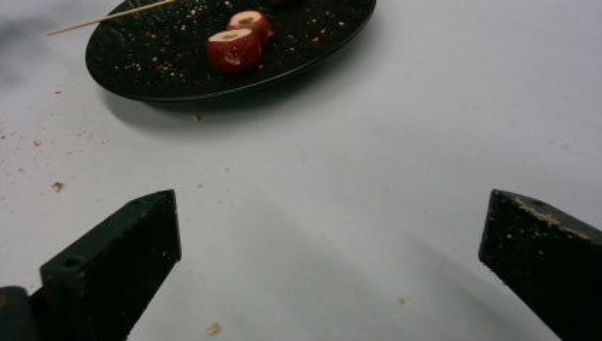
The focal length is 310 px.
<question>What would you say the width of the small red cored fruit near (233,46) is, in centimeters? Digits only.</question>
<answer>3.0</answer>
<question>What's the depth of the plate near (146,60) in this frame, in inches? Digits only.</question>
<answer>8.4</answer>
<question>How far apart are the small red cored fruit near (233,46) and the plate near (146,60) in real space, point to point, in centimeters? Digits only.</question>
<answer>8.1</answer>
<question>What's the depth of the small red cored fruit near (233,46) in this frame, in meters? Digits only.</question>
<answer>0.171</answer>
